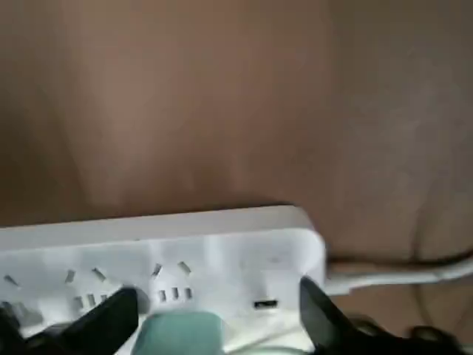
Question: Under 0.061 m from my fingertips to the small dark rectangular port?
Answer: yes

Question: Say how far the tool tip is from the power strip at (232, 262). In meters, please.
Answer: 0.027

